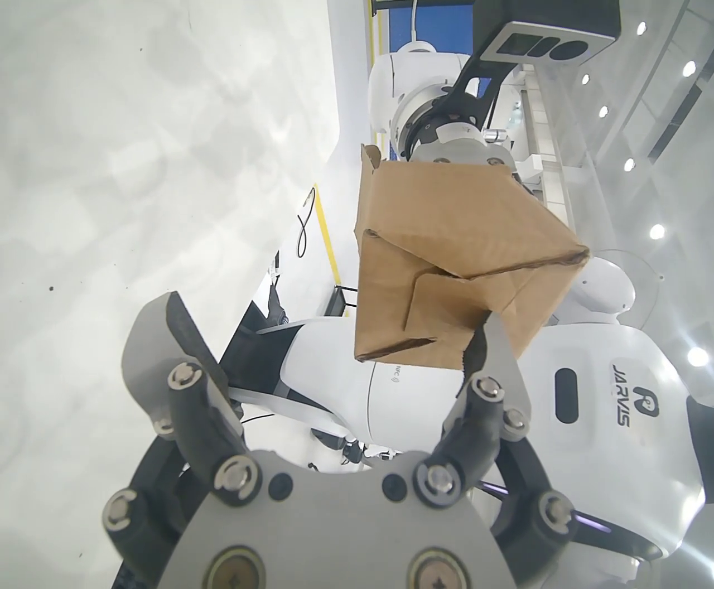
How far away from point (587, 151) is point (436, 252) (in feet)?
21.646

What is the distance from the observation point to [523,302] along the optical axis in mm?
107

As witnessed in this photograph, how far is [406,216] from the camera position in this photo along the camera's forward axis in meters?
0.104

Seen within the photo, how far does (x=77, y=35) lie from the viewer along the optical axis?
0.146m

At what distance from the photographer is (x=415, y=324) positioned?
12.3cm

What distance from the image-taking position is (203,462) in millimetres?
61

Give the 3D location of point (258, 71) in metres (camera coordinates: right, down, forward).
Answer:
(-0.103, -0.283, 0.317)

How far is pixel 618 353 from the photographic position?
1.011ft

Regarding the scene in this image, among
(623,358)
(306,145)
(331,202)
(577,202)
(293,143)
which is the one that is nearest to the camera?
(623,358)

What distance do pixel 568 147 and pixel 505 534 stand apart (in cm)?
684.9

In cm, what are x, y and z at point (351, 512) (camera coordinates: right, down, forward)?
(0.2, 4.3, 5.2)

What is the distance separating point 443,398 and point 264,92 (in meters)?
0.493

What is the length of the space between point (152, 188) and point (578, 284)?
620 millimetres

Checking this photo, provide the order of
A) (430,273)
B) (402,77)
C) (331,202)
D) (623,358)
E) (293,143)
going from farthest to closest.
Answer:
(331,202) > (293,143) > (623,358) > (402,77) > (430,273)

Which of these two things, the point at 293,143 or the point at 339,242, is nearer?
the point at 293,143

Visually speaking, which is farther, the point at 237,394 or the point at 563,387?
the point at 237,394

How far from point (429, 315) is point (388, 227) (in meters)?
0.045

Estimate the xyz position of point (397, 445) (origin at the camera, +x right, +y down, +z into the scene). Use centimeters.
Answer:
(9.4, 24.5, 44.1)

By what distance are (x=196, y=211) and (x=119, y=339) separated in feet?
0.478

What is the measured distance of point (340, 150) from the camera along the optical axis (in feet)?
7.008

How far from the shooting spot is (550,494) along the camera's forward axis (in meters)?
0.060

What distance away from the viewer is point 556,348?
35.4cm

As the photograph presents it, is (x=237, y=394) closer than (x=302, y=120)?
No
